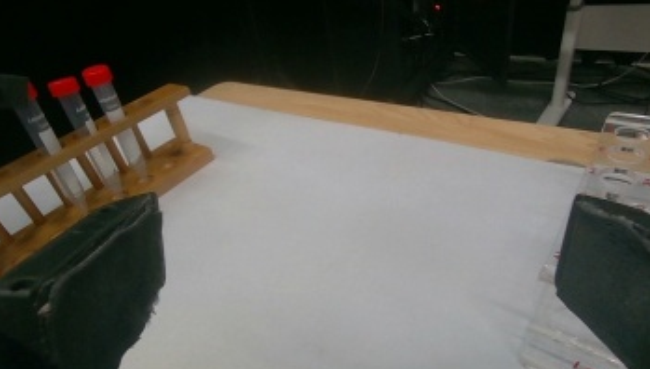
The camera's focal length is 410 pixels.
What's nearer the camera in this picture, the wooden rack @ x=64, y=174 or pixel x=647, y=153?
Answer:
pixel x=647, y=153
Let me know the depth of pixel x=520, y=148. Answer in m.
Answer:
0.406 m
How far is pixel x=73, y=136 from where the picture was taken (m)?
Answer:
0.346 m
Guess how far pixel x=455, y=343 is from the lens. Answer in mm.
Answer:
229 mm
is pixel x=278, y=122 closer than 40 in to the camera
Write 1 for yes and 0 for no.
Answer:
1
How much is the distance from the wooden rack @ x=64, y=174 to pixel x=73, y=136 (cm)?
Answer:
3.9 cm
